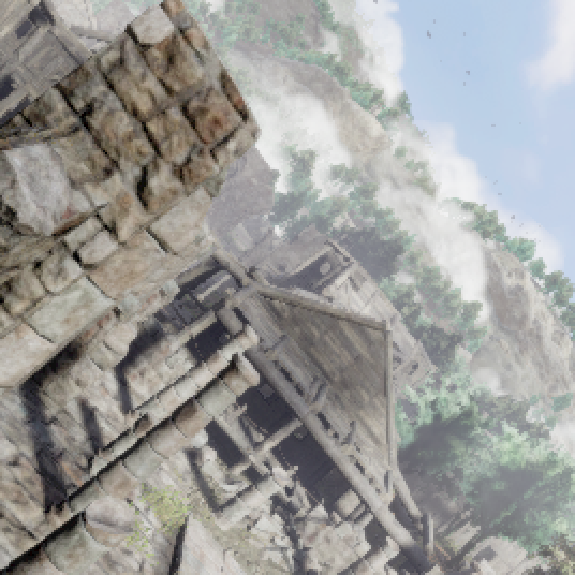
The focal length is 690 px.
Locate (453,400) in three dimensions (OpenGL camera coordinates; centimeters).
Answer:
(897, -612, -3599)

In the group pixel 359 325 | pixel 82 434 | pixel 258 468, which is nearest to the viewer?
pixel 82 434

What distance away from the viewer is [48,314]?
617 cm

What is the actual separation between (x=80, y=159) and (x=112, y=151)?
27 centimetres

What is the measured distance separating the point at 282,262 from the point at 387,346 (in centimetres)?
5356

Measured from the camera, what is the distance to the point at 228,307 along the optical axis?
22.9 metres

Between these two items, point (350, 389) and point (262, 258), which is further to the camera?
point (262, 258)

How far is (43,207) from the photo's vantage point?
16.5 ft

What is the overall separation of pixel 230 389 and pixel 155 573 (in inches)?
174

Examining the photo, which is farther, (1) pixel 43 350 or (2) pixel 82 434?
(2) pixel 82 434

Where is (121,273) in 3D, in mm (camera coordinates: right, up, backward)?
(-1461, 102, -6219)

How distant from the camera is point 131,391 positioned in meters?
19.8

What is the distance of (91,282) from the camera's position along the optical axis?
6.17 m

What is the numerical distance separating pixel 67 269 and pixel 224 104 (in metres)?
1.89

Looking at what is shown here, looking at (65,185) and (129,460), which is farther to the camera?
(129,460)

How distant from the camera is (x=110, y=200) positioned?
5.81m

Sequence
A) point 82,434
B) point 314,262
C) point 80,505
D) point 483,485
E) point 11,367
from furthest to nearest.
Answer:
point 314,262, point 483,485, point 82,434, point 80,505, point 11,367

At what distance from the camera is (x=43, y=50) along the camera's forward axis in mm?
33392

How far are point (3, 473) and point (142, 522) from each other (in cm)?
309

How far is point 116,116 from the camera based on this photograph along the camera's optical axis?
228 inches

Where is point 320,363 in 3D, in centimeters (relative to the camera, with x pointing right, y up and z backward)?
(129, -290, -2534)

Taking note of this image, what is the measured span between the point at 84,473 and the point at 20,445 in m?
1.86

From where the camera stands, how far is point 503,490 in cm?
3336
